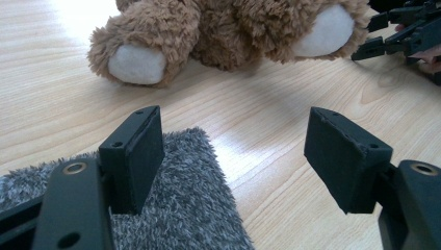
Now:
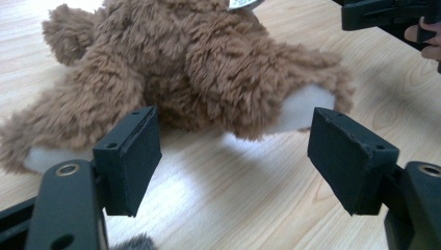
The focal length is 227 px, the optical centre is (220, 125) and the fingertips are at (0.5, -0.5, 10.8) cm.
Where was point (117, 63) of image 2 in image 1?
out of view
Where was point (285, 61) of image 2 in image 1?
out of view
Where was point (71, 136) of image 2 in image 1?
[152, 37]
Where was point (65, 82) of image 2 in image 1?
[146, 1]
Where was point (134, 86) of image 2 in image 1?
[195, 13]
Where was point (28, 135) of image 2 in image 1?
[120, 34]
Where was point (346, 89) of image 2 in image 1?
[363, 17]
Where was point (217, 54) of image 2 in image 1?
out of view
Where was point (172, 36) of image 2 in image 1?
out of view
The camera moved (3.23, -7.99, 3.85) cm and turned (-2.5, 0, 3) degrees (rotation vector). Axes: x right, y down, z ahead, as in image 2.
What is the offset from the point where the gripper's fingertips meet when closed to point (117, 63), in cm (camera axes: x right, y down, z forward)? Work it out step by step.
Same point in image 1: out of view, so can't triangulate
Depth by eye ≈ 15.6 cm
Right of the camera = (x - centre x) * depth / focal length = (117 - 220) * 15.6 / 227 = -7.1 cm
Down from the camera = (y - centre y) * depth / focal length = (63 - 125) * 15.6 / 227 = -4.3 cm
Offset = (right, down, depth) - fingertips = (-7.1, -4.3, 15.6) - (0.5, -0.5, 10.8) = (-7.6, -3.8, 4.8) cm
Between the fingers? no
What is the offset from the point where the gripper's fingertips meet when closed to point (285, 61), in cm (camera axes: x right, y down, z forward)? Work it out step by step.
Same point in image 1: out of view, so can't triangulate
Depth by eye ≈ 12.6 cm
Right of the camera = (x - centre x) * depth / focal length = (285 - 220) * 12.6 / 227 = 3.6 cm
Down from the camera = (y - centre y) * depth / focal length = (61 - 125) * 12.6 / 227 = -3.6 cm
Offset = (right, down, depth) - fingertips = (3.6, -3.6, 12.6) - (0.5, -0.5, 10.8) = (3.1, -3.1, 1.8) cm
Between the fingers? no
